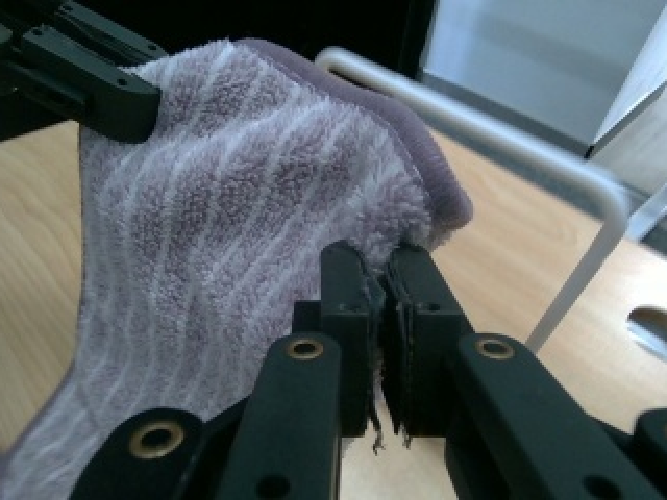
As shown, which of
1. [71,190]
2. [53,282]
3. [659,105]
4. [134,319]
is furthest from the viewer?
[659,105]

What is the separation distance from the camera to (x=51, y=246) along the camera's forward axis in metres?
0.366

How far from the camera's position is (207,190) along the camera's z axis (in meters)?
0.143

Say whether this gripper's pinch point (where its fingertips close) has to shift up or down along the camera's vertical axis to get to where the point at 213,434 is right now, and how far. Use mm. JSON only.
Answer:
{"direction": "down", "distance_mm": 16}

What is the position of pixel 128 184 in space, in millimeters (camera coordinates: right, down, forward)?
(-68, -22, 148)

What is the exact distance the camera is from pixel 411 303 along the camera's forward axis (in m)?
0.078

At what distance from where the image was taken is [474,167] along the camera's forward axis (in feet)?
1.550

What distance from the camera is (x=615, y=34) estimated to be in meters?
1.313

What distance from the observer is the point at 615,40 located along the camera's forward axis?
132.2 centimetres

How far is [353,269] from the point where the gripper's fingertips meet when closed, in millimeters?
22

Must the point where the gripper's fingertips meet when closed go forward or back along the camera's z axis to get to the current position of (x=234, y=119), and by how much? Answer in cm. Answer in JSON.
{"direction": "forward", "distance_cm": 3.1}

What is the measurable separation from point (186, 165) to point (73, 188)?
33.6 centimetres

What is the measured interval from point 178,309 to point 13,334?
23.1 cm

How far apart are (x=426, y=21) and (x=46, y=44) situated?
5.724 ft

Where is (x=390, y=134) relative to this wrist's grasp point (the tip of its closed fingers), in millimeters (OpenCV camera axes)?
(5, -33, -10)

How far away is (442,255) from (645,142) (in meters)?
1.742

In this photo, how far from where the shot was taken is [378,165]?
0.332ft

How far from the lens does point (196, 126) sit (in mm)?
146

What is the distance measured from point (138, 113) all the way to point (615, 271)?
1.270ft

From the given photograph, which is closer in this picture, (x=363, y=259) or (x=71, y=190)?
(x=363, y=259)

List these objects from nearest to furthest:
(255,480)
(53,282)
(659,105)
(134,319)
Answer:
1. (255,480)
2. (134,319)
3. (53,282)
4. (659,105)

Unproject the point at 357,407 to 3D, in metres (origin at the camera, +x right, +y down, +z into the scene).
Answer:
(0.004, 0.026, 0.074)

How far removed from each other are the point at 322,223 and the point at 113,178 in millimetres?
79

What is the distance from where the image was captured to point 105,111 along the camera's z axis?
5.64 inches

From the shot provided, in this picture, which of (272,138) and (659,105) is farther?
(659,105)

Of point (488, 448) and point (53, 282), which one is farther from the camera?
point (53, 282)

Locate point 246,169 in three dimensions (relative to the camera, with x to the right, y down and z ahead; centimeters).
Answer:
(-2.7, -2.5, 14.0)
